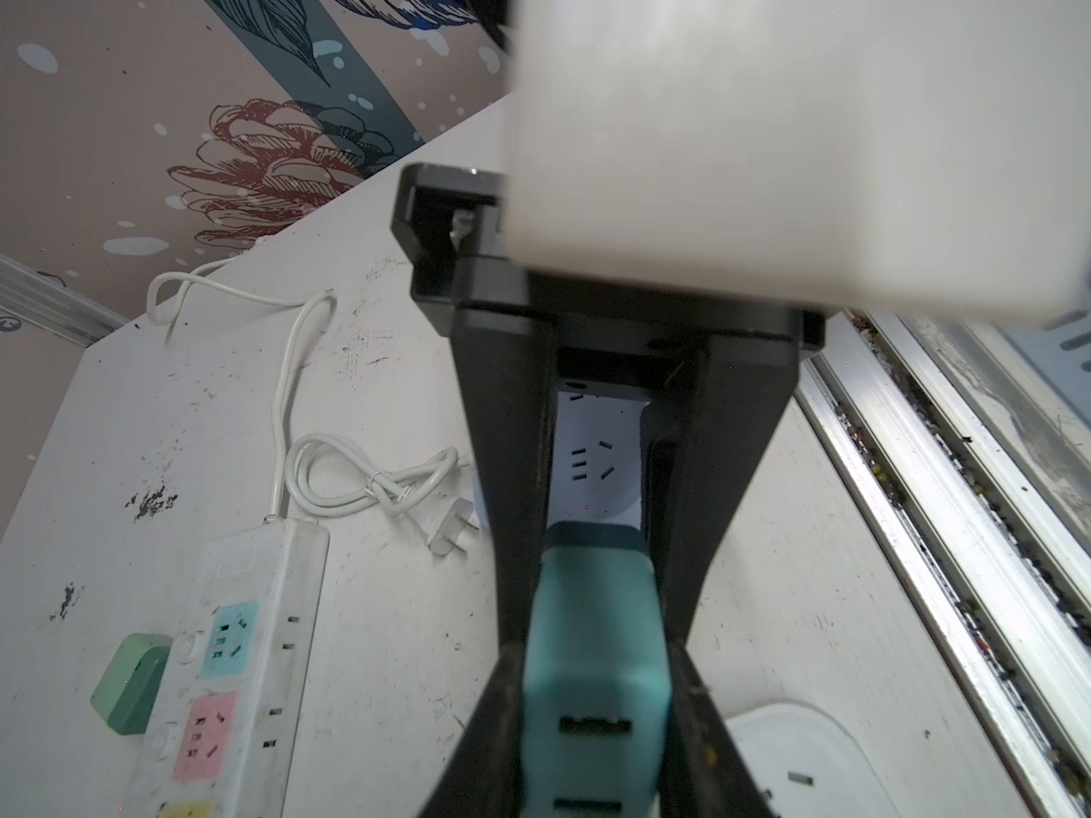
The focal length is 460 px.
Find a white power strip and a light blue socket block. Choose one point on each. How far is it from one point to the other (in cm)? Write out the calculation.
White power strip: at (223, 720), depth ≈ 23.4 cm
Light blue socket block: at (596, 683), depth ≈ 7.5 cm
Offset across the image ≈ 21.8 cm
Depth offset = 23.4 - 7.5 = 15.9 cm
Distance = √(offset across the image² + depth offset²) = √(21.8² + 15.9²) = 27.0 cm
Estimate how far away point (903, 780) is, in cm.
16.2
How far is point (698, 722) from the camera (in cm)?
7.0
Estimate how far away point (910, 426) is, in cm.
21.0
